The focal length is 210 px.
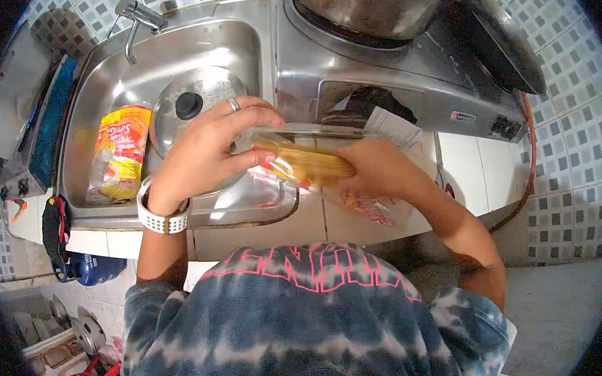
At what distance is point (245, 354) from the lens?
0.11 m

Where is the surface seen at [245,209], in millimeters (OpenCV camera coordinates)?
(-82, 32, 305)

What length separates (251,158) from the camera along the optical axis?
0.19m

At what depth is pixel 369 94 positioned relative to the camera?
0.28 m

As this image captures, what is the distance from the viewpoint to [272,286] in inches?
6.53

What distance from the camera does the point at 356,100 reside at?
11.03 inches

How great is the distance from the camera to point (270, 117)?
0.18 metres

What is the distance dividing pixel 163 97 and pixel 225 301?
21.12 inches

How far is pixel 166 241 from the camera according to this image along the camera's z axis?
191 mm

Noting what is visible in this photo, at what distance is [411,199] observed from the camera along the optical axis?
0.22 m

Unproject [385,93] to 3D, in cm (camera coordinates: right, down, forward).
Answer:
(12.6, -14.0, 27.7)

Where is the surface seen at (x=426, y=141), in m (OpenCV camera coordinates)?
(0.242, -0.089, 0.352)

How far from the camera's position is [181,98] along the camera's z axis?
1.261 feet
